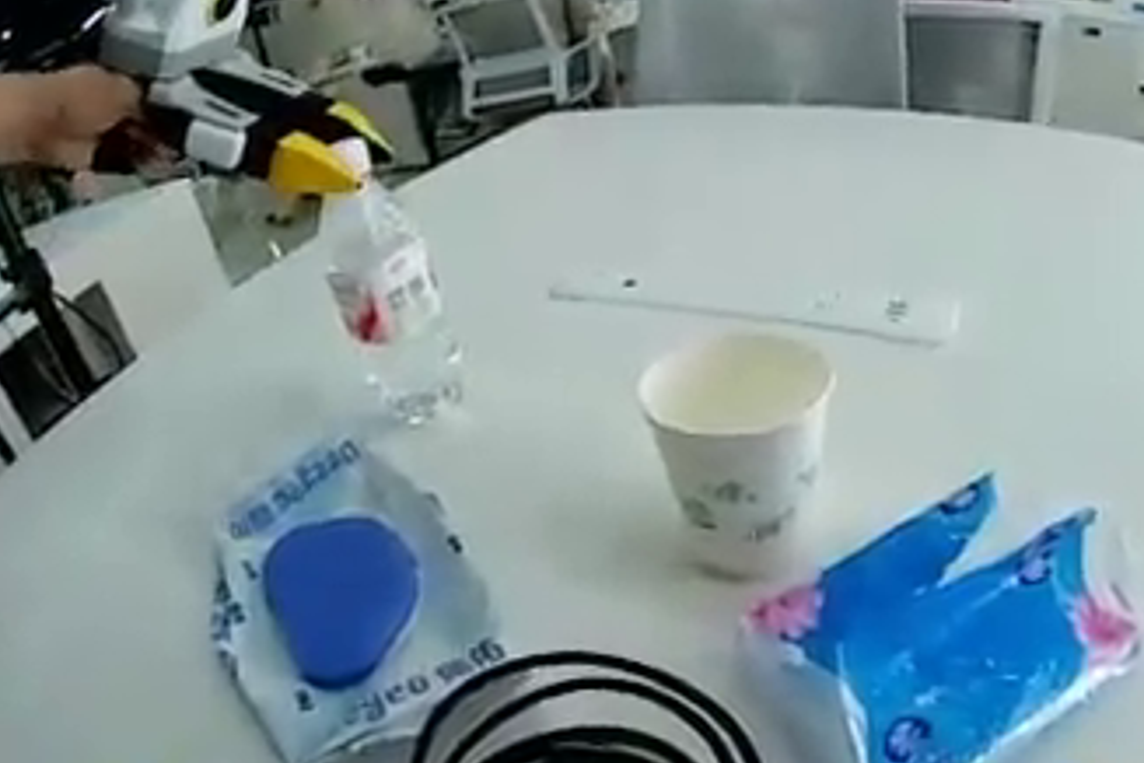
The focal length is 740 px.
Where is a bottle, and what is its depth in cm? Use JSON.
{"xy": [376, 250], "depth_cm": 39.0}
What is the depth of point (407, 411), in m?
0.46
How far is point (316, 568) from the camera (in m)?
0.36
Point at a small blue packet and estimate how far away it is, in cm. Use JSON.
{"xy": [911, 670], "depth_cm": 23.0}
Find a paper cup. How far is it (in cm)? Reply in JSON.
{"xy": [732, 404], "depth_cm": 29.6}
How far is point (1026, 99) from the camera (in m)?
1.07
